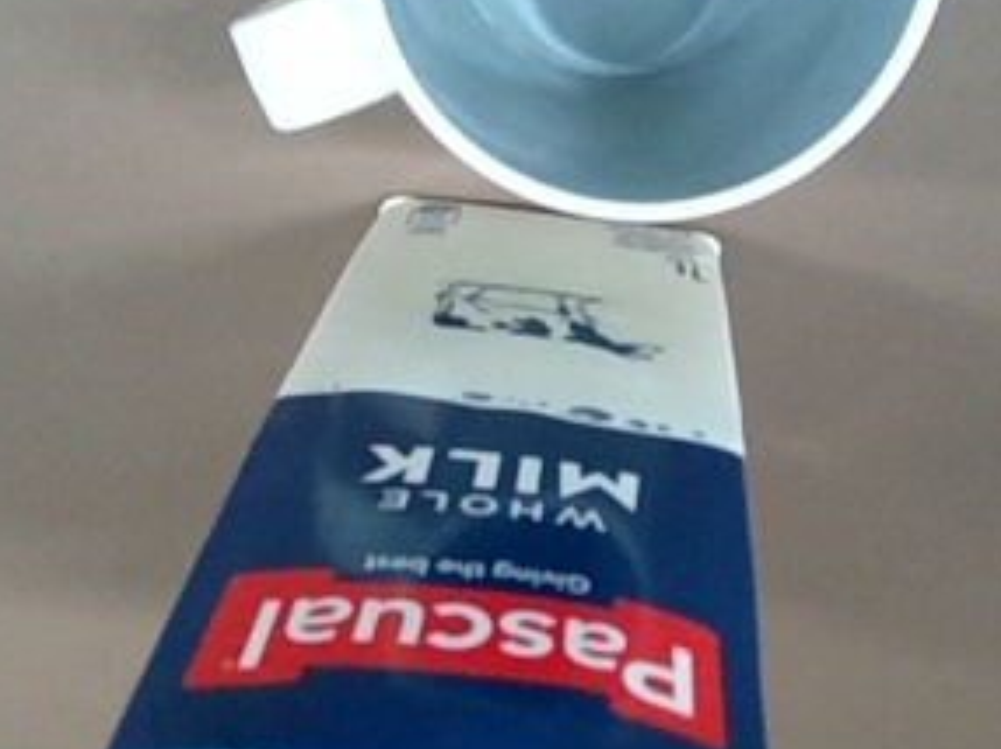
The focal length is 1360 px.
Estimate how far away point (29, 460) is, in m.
0.329
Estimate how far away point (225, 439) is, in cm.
32.5
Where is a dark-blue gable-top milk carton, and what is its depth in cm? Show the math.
Pixel: (442, 719)
Edge pixels: (117, 733), (756, 688)
Apparent span = √((756 − 117)² + (733 − 688)²) = 641 px
Actual span ≈ 6.6 cm
Distance from the camera = focal length × actual span ÷ apparent span = 1360 × 6.6 ÷ 641 = 14.0 cm
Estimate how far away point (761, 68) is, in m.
0.235
